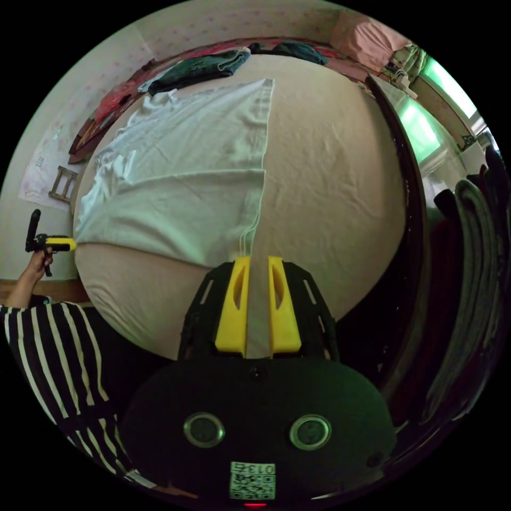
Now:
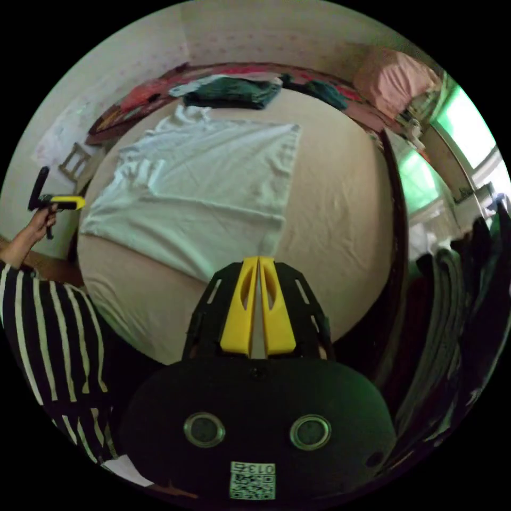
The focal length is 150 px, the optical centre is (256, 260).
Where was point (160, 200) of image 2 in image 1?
[135, 187]
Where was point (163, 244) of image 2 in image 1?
[142, 230]
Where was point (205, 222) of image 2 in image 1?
[179, 196]
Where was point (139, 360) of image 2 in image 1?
[144, 355]
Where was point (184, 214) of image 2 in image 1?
[159, 194]
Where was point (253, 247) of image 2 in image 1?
[234, 210]
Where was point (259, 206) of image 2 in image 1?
[234, 163]
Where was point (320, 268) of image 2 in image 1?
[320, 221]
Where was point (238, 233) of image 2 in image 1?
[214, 199]
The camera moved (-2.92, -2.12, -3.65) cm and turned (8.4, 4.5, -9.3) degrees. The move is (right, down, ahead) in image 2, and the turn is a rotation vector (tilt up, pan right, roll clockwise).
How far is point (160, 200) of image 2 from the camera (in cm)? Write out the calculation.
In image 1: (135, 187)
Lens distortion: too large to triangulate
Depth ≈ 23.7 cm
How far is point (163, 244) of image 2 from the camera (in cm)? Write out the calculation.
In image 1: (142, 230)
Lens distortion: too large to triangulate
Depth ≈ 22.0 cm
